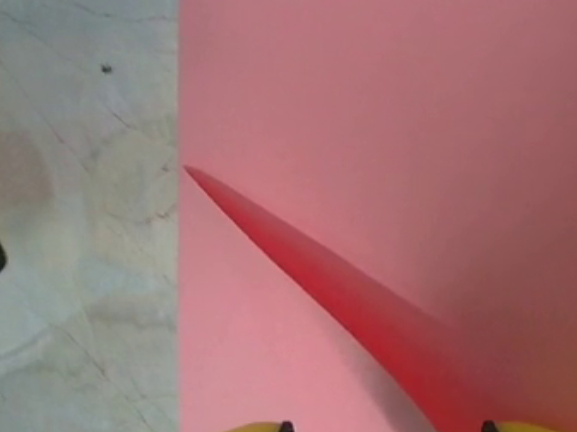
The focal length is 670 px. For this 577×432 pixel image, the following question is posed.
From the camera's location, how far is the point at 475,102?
8.7cm

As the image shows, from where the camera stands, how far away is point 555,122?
0.259 ft

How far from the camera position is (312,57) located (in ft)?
0.355

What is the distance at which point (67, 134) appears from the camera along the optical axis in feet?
0.609

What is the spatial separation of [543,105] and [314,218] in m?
0.050

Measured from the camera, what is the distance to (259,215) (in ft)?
0.430

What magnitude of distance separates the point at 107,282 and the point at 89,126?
4.5cm

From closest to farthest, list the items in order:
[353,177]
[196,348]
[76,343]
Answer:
[353,177]
[196,348]
[76,343]

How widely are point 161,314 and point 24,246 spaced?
0.275ft

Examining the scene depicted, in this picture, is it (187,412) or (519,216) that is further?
(187,412)

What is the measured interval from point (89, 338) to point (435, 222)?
0.482 ft

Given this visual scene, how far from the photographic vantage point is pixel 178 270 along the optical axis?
161mm

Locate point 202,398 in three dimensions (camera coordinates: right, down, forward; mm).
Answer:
(-21, 45, 170)

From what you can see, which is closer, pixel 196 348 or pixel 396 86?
pixel 396 86

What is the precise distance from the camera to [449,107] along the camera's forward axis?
0.297 ft

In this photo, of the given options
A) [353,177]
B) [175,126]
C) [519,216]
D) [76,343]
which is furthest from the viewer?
[76,343]

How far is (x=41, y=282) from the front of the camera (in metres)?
0.232

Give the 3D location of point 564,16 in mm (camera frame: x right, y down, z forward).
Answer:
(32, -23, 75)

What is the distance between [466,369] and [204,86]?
0.072 m

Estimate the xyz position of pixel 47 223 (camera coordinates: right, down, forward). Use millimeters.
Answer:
(-72, 2, 214)

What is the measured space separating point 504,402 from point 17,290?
20.1 cm

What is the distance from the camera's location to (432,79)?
0.092m

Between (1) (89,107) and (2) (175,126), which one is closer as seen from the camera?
(2) (175,126)
